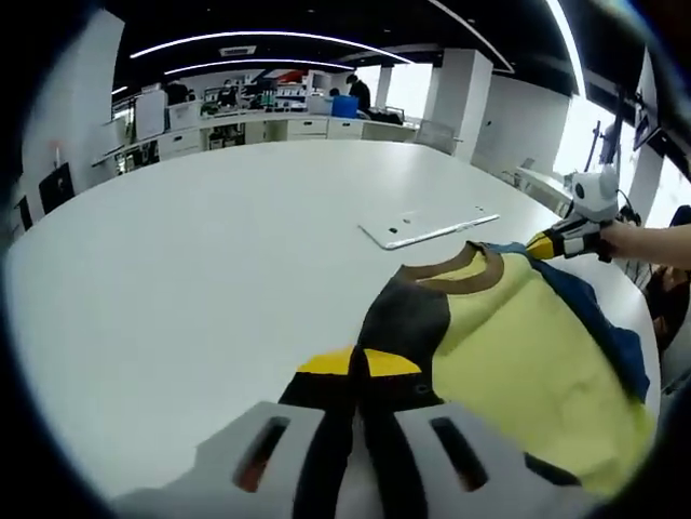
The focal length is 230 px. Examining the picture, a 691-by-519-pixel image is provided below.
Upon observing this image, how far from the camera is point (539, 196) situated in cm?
163.2

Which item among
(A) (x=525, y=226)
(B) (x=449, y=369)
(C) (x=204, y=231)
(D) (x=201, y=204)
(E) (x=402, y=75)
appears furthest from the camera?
(E) (x=402, y=75)

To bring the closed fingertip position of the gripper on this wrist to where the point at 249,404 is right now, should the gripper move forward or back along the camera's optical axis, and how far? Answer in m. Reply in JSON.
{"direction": "back", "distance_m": 0.022}

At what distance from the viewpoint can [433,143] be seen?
250.6cm

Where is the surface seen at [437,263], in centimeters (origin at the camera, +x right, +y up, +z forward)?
(8.6, -0.9, 22.9)

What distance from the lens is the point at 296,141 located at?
2.158ft

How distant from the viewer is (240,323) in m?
0.146

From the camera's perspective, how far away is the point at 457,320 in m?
0.149

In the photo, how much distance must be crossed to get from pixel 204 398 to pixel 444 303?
0.180m

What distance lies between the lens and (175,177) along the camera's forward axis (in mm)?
362

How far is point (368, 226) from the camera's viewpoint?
26.9 centimetres

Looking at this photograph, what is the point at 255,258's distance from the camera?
203mm

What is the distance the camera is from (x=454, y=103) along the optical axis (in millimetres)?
3146

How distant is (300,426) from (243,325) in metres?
0.113

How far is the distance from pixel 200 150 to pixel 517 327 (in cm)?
215.3

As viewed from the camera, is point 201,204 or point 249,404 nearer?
point 249,404

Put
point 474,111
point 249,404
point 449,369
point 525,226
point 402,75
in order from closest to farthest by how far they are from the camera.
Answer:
point 249,404 < point 449,369 < point 525,226 < point 474,111 < point 402,75

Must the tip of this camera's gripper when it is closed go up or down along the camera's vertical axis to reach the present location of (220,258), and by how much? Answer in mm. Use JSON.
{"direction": "up", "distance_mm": 46}

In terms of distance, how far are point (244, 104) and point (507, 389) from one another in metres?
6.382

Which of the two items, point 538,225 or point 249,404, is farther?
point 538,225

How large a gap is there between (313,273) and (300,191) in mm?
179

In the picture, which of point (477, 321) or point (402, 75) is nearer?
point (477, 321)

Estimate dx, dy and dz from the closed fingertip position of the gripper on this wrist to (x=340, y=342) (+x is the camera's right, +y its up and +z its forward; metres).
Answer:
(-0.008, -0.009, 0.023)

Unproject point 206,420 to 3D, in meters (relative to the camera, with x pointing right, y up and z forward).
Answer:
(-0.090, -0.099, 0.086)

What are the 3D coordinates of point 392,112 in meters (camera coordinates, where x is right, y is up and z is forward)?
(0.454, 1.756, 2.404)

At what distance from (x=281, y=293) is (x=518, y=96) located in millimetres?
5298

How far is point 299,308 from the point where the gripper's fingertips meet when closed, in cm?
5.9
